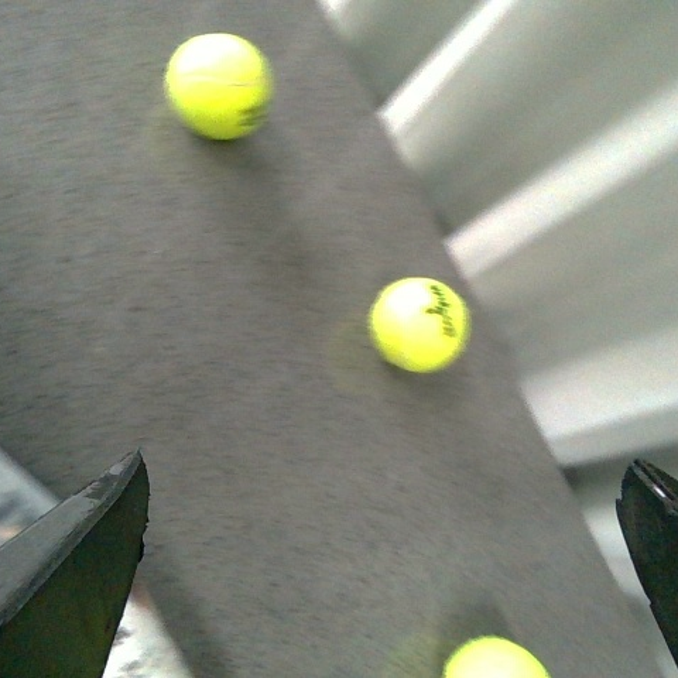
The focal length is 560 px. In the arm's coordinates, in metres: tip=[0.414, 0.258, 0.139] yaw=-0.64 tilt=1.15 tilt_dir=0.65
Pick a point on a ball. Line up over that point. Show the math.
Ball: pixel (218, 81)
Going straight down, the gripper lands at: (82, 600)
Error right in the picture ≈ -0.005 m, after correcting for the viewing angle (in raw pixels, the point is right of the landing spot)
Error up in the picture ≈ 0.293 m
Picture right, in the arm's axes = (cos(yaw), sin(yaw)) = (cos(-0.64), sin(-0.64)) = (0.802, -0.597)
Picture up, in the arm's axes = (-sin(yaw), cos(yaw)) = (0.597, 0.802)
Move = error right * picture right + error up * picture up = -0.005 * (0.802, -0.597) + 0.293 * (0.597, 0.802) = (0.171, 0.238) m
Goal = tip + move = (0.414, 0.258) + (0.171, 0.238) = (0.585, 0.496) m
Length of the move = sqrt(0.171^2 + 0.238^2) = 0.293 m
Already lined up (within 0.02 m)? 0.293 >= 0.02, so no
